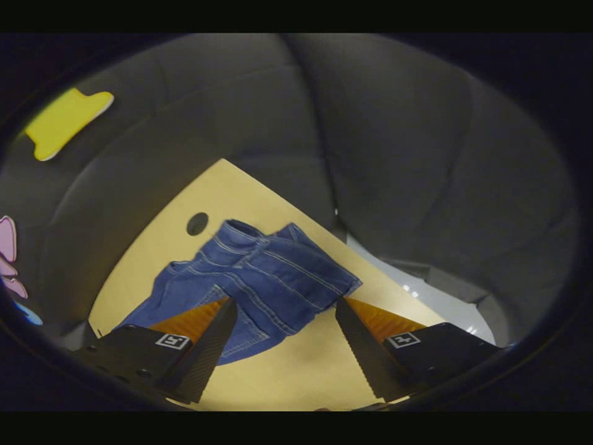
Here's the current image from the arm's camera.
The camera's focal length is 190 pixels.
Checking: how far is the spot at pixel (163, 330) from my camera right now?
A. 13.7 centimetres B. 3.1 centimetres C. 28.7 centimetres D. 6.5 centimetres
D.

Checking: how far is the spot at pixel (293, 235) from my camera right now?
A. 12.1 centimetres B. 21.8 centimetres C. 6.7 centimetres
B.

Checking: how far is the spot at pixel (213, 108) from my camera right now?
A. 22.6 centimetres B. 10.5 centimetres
A.

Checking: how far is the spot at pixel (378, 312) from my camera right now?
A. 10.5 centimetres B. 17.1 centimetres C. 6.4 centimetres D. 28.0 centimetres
A.

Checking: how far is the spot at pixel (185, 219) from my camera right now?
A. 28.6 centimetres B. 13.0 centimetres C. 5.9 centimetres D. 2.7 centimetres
A.

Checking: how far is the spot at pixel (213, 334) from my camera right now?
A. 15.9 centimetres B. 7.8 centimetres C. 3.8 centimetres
B.

